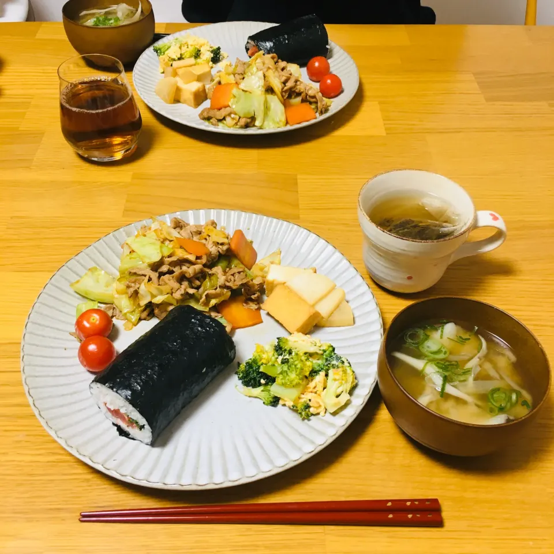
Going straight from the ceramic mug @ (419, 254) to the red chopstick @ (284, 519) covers 8.5 inches.
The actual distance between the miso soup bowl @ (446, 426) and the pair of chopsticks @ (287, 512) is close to 4.6 inches.
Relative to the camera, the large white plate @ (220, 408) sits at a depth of 21.9 inches.
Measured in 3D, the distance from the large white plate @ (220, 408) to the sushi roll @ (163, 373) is 2.0 inches.
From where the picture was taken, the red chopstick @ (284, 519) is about 20.0 inches away.
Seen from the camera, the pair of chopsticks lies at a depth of 20.1 inches.
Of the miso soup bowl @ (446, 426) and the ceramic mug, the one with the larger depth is the ceramic mug.
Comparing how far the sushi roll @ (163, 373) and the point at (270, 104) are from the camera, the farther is the point at (270, 104).
